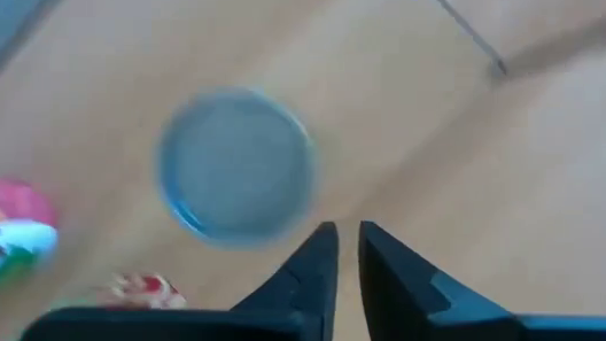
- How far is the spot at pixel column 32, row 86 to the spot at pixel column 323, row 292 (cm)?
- approx. 22.6 centimetres
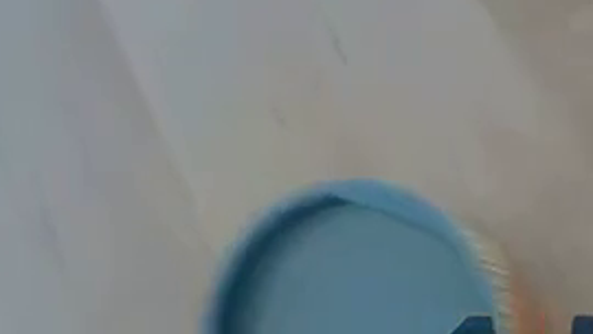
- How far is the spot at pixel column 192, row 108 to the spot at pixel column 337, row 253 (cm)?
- approx. 9.0 centimetres
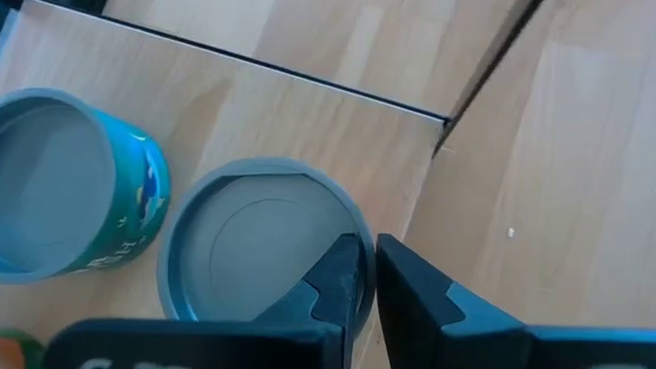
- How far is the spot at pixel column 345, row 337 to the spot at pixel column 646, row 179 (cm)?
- approx. 18.1 centimetres
